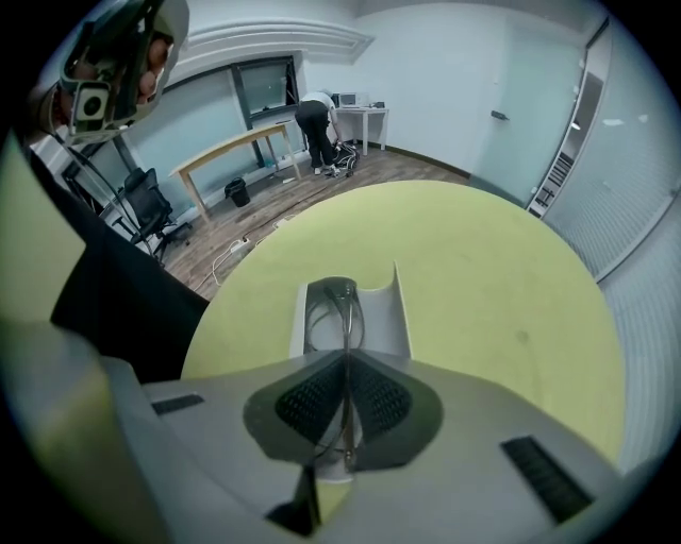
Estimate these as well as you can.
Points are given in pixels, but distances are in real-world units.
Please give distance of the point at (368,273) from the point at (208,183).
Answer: 283 cm.
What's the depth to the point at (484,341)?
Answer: 13 cm.
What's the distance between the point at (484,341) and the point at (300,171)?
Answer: 252 cm.
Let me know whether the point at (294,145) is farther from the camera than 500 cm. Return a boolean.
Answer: False
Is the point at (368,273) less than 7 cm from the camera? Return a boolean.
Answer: False
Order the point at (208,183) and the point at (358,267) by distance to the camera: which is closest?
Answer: The point at (358,267).
